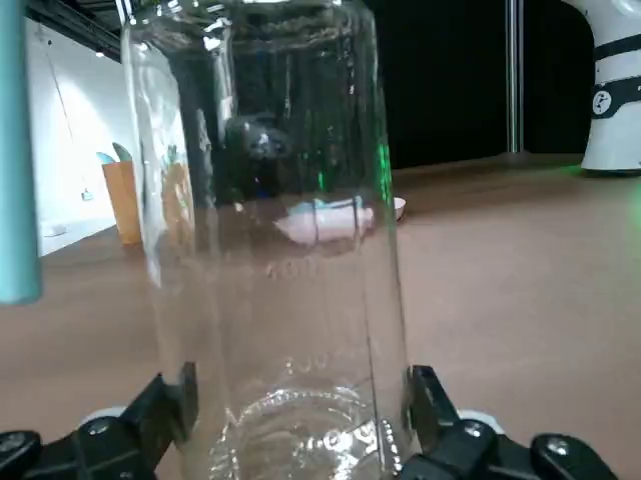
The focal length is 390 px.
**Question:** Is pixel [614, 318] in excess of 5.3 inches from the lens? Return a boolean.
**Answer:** True

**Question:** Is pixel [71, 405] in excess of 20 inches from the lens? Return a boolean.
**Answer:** False

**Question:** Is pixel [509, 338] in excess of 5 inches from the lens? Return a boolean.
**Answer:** True

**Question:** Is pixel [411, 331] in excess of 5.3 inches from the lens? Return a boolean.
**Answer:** True

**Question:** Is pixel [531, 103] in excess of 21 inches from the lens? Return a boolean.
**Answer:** True

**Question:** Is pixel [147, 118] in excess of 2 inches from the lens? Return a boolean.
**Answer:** True

